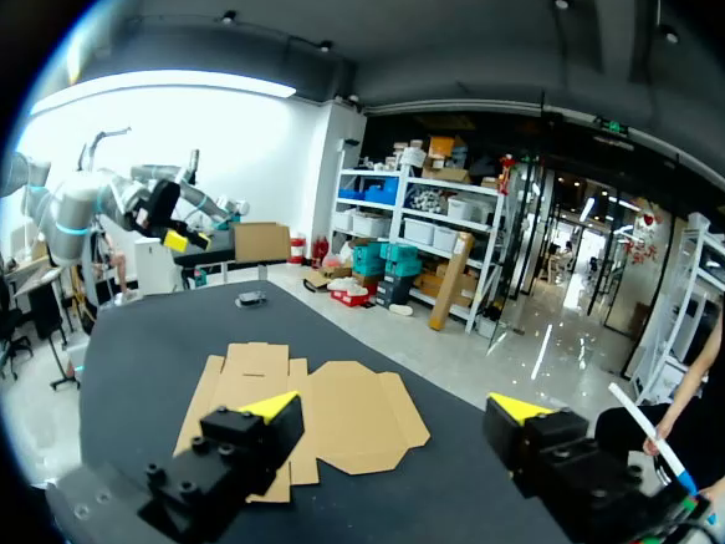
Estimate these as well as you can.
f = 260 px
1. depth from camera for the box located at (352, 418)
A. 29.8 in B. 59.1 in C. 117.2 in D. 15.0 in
D.
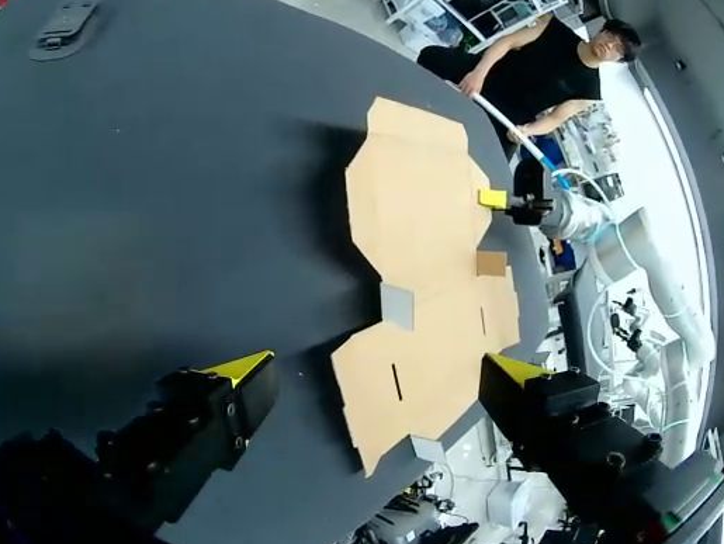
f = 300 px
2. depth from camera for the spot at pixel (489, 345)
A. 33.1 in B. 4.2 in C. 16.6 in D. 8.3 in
C.
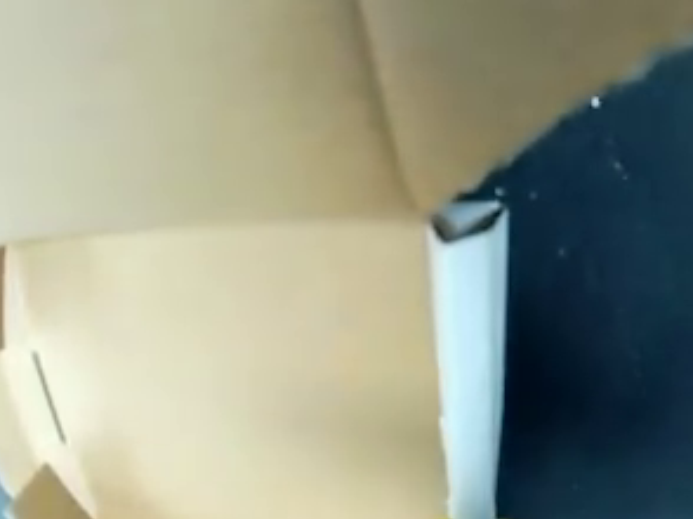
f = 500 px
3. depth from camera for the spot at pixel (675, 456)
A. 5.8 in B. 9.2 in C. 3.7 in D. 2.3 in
C.
